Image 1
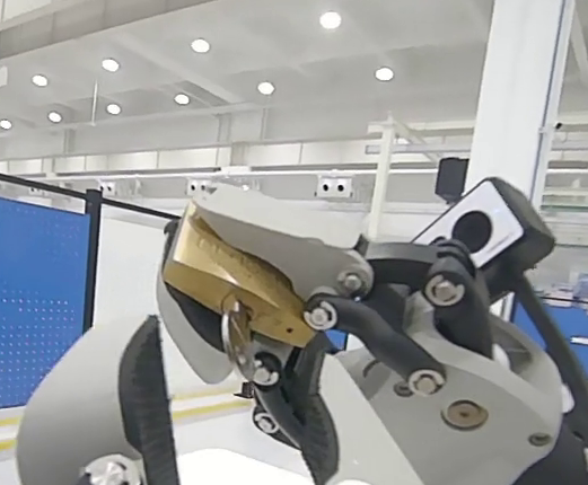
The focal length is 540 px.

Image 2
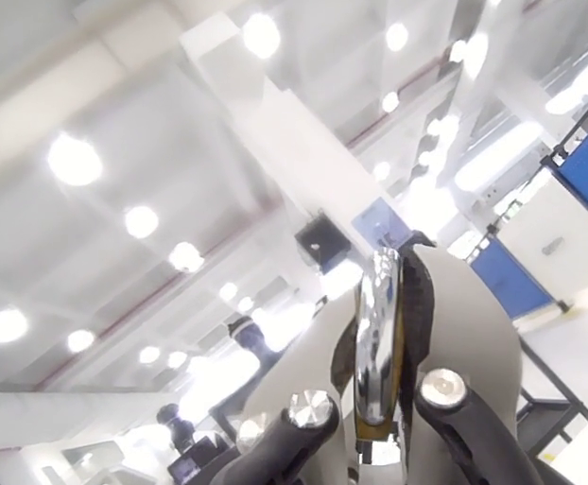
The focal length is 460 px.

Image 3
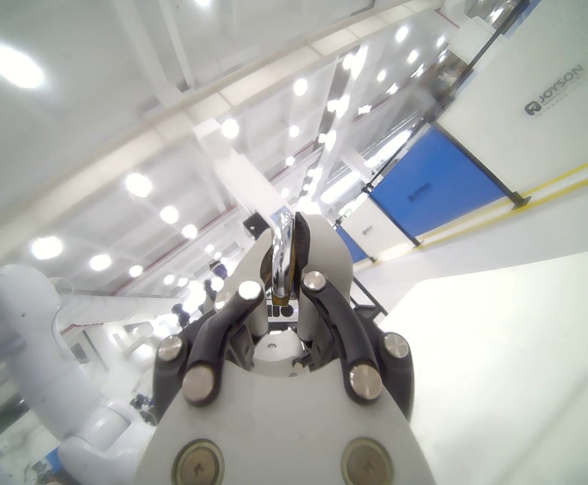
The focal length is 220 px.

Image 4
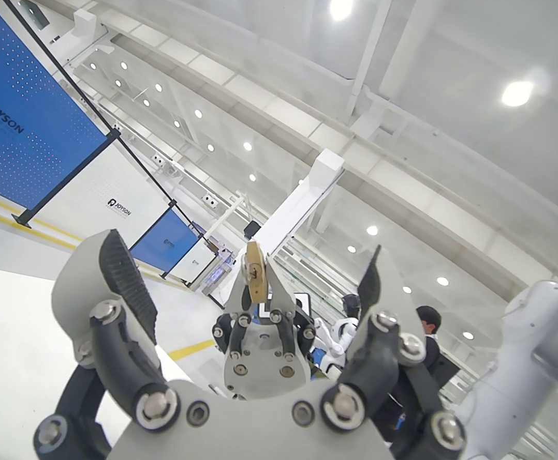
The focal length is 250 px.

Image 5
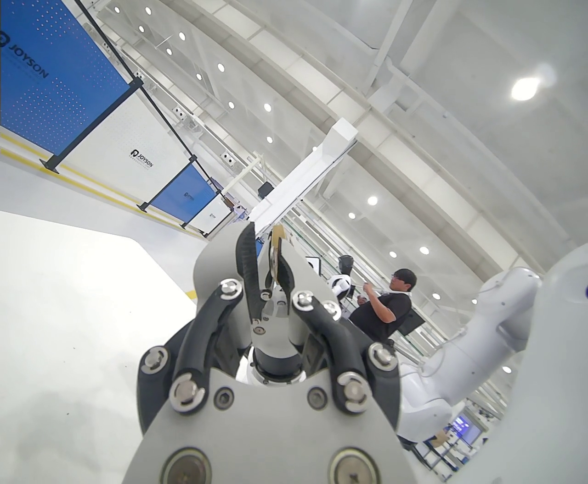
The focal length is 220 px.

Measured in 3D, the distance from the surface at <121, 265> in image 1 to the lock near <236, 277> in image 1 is 2.82 meters.
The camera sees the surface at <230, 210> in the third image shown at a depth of 4.99 meters.
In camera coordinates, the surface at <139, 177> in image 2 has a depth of 3.87 meters.
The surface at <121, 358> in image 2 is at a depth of 5.72 meters.
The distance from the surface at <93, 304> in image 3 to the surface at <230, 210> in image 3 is 3.25 meters.
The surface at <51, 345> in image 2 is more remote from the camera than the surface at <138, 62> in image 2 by 2.02 meters.
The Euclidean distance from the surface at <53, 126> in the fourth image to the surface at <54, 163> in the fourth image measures 0.32 meters.
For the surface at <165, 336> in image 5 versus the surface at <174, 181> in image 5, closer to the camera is the surface at <165, 336> in image 5.
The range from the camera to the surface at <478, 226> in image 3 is 2.13 meters.
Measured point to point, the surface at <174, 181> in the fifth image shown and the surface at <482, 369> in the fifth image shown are 3.89 meters apart.
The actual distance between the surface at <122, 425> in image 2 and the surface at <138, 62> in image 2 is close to 4.76 meters.
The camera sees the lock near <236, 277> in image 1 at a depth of 0.15 meters.
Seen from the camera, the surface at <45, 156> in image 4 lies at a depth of 1.79 meters.
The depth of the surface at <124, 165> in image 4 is 2.49 meters.
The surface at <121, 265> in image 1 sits 2.82 meters from the camera.
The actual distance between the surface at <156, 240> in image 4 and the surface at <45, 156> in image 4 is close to 2.09 meters.
